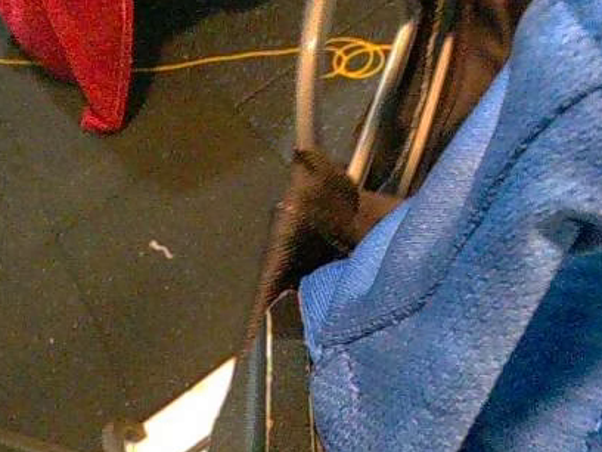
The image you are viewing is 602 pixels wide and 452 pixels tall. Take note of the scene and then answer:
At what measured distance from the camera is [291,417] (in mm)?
68

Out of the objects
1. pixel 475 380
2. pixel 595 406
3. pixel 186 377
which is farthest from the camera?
pixel 186 377

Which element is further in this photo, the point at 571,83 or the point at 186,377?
the point at 186,377

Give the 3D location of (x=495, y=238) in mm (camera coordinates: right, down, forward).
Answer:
(19, 1, 61)

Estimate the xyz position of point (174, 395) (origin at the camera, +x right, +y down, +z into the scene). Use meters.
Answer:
(-0.188, 0.252, 0.886)

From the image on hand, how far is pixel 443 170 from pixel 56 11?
1.187m

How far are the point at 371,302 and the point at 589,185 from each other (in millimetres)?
26

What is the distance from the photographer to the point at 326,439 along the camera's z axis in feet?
0.221

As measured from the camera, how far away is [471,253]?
0.205 ft

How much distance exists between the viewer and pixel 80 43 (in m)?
1.125

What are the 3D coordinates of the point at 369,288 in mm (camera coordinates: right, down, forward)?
(8, 8, 74)

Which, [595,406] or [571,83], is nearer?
[571,83]

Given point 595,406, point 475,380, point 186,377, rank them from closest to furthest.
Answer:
1. point 475,380
2. point 595,406
3. point 186,377

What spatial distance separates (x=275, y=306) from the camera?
8.4 cm

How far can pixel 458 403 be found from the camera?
0.059 metres

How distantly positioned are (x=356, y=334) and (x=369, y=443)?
0.042 feet

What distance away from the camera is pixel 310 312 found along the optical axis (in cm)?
8.4

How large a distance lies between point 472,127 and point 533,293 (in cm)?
2.1

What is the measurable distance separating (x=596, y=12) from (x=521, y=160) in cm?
1.7

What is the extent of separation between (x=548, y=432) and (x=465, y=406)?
3.6cm

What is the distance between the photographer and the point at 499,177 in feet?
0.209

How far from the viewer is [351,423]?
6.5 cm

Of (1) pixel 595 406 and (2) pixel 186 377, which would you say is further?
(2) pixel 186 377
